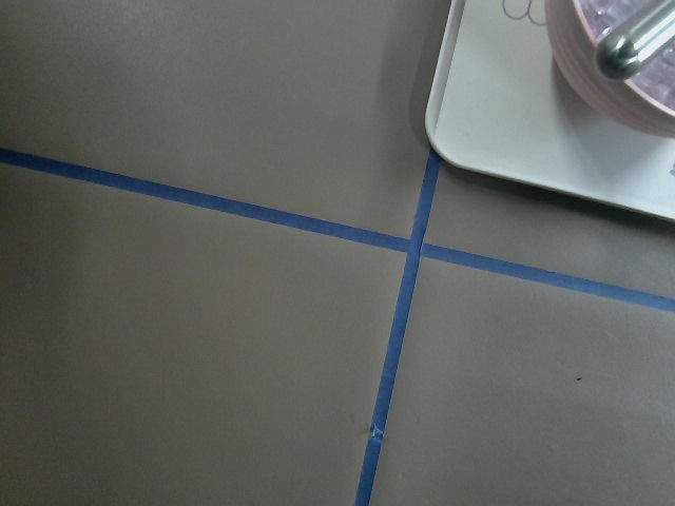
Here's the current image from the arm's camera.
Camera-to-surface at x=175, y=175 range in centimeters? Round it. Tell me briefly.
The depth is 35 cm.

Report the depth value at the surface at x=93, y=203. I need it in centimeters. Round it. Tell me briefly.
About 34 cm from the camera.

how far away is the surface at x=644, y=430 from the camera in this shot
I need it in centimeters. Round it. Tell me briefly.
Close to 35 cm.

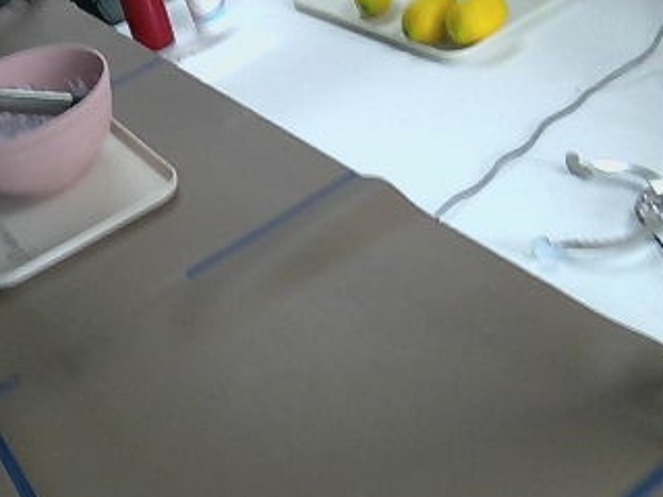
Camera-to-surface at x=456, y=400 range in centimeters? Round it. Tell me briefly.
The depth is 67 cm.

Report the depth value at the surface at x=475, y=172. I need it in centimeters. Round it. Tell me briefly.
About 104 cm from the camera.

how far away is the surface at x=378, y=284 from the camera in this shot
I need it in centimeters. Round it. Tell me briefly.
Close to 78 cm.

